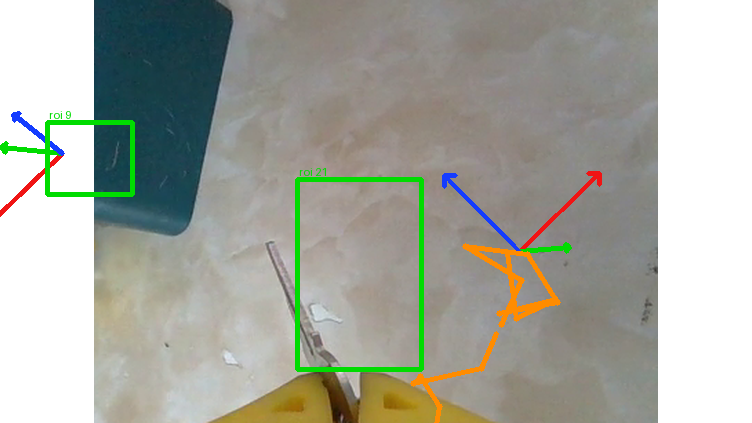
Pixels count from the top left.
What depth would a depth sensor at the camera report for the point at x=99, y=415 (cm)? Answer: 27.3
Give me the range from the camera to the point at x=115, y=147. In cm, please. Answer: 22.3
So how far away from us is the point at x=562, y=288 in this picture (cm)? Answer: 17.2
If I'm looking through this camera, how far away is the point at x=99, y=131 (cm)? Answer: 21.5
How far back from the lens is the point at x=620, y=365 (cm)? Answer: 16.1
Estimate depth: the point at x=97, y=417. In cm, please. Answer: 27.3
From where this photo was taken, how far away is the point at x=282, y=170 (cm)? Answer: 24.0
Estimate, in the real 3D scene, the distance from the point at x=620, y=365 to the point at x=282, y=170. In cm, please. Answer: 15.0
